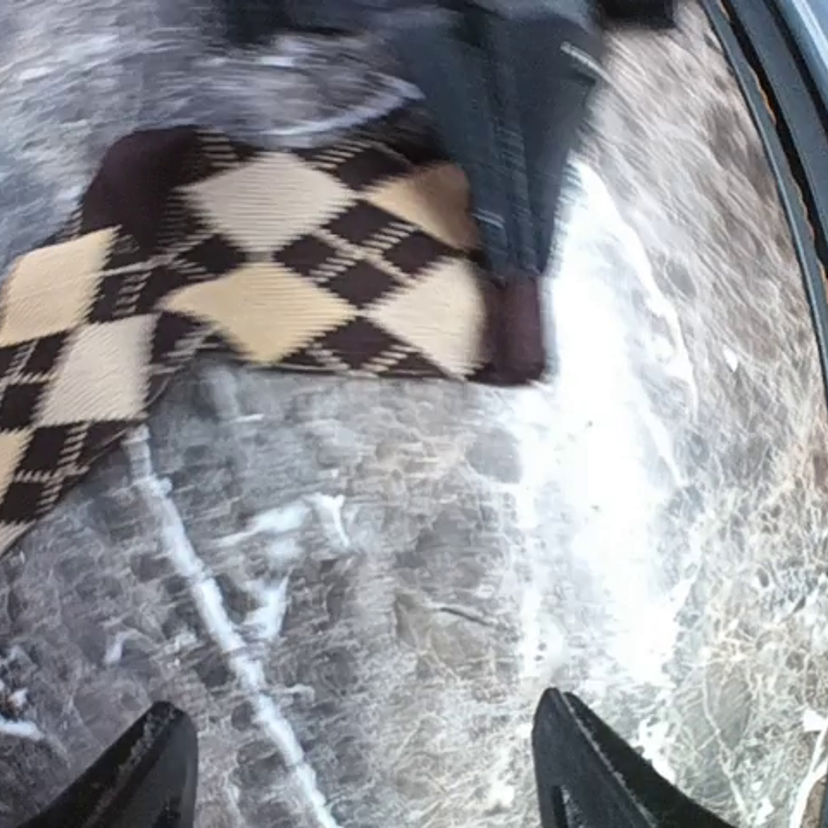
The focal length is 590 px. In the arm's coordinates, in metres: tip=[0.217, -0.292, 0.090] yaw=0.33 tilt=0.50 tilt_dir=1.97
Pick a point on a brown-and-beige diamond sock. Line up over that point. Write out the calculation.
Brown-and-beige diamond sock: at (330, 257)
Spot straight below the gripper: (376, 617)
Gap right in the image ~ -0.011 m
Gap up in the image ~ 0.109 m
Image right, in the arm's axes = (cos(yaw), sin(yaw)) = (cos(0.33), sin(0.33)) = (0.946, 0.324)
Image up, in the arm's axes = (-sin(yaw), cos(yaw)) = (-0.324, 0.946)
Move = gap right * image right + gap up * image up = -0.011 * (0.946, 0.324) + 0.109 * (-0.324, 0.946) = (-0.046, 0.100) m
New position = tip + move = (0.217, -0.292) + (-0.046, 0.100) = (0.171, -0.192) m
Length of the move = sqrt((-0.046)**2 + 0.100**2) = 0.110 m
Lined up to begin with (within 0.02 m)? 0.110 >= 0.02, so no
